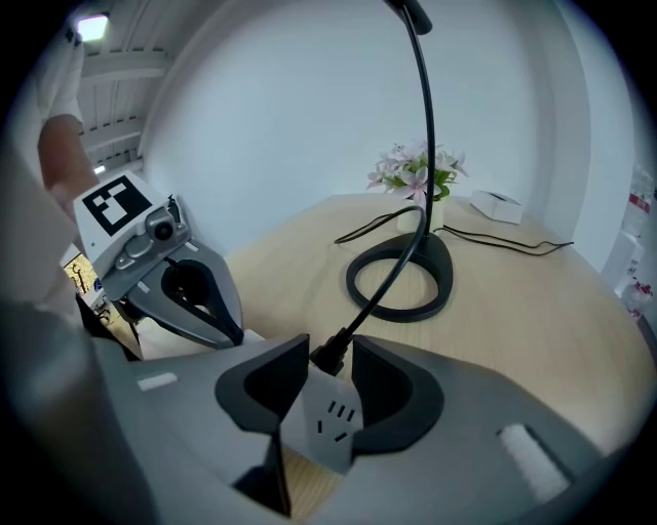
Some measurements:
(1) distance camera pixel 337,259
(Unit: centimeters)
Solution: 27.6
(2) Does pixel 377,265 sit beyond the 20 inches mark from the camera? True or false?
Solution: false
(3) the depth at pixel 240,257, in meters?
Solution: 0.338
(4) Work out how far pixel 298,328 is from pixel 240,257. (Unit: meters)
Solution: 0.257
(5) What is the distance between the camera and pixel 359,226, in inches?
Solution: 15.3
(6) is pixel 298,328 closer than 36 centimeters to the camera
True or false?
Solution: true
